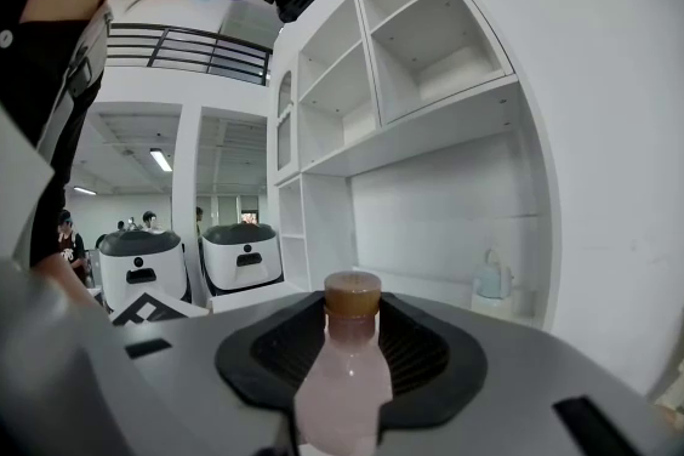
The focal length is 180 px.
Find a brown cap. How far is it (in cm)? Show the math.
Position in the image: (353, 292)
Opposite edges: (325, 294), (380, 294)
Size in the image = 380 - 325 = 55 px
Real size ≈ 3.0 cm
Depth = focal length * real size / size in the image = 180 * 3.0 / 55 = 9.8 cm
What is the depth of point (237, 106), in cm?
175.6
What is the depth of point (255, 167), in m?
3.766
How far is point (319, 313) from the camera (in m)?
0.094
